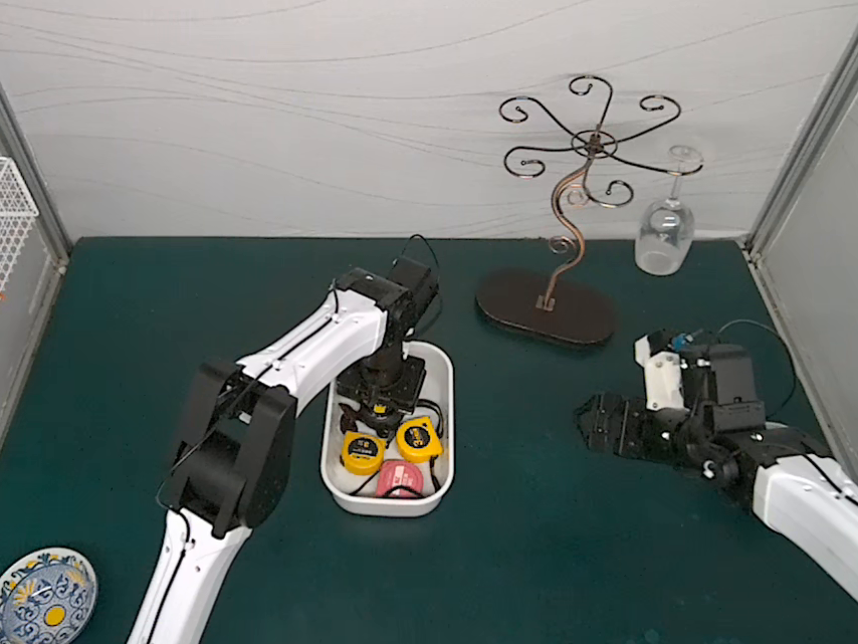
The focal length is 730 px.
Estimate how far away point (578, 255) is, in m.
1.03
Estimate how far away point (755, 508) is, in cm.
62.1
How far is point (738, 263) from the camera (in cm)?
123.0
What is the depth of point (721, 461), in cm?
63.8
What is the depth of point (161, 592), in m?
0.63
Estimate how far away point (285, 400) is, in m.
0.60
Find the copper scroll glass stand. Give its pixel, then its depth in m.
(519, 301), 1.136 m
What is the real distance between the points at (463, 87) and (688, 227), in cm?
37.3
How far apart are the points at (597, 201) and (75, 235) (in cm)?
87.0
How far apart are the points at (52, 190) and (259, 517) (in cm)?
77.3
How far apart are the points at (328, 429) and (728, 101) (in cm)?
74.9
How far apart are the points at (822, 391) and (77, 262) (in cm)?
119.5
